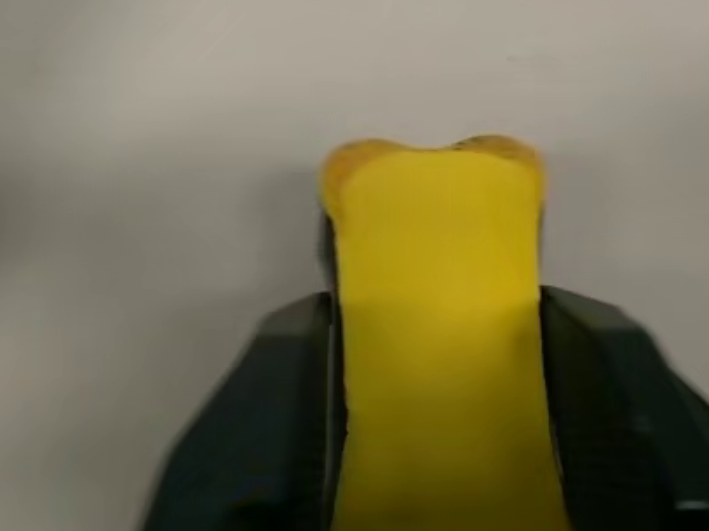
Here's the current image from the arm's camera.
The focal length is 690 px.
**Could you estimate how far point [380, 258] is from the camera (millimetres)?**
I'd say 98 mm.

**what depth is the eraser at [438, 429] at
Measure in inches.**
It's about 3.5 in away.

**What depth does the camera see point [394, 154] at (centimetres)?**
Looks like 10.4 cm.

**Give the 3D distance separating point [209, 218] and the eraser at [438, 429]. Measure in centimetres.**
I get 5.8 cm.

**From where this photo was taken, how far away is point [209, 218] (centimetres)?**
Roughly 12.4 cm from the viewpoint.

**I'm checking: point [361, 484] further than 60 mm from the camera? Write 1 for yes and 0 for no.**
1

